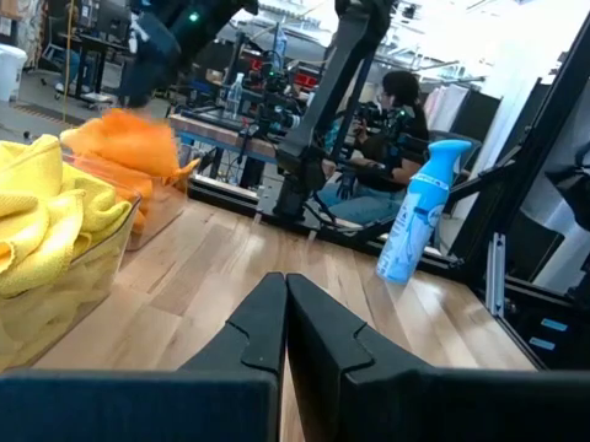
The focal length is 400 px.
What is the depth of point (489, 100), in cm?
386.0
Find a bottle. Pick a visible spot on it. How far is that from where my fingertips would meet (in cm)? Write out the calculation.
Where the fingertips would meet: pixel (289, 294), depth ~ 11.0 cm
Bottle: pixel (416, 210), depth ~ 62.1 cm
Ahead = object depth - fingertip depth = 62.1 - 11.0 = 51.1 cm
Right of the fingertips ~ 24.6 cm
Down from the fingertips ~ -4.2 cm
Straight-line distance = sqrt(ahead**2 + right**2 + down**2) = sqrt(51.1**2 + 24.6**2 + (-4.2)**2) = 56.9 cm
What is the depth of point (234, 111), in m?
2.226
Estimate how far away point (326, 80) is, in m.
0.699
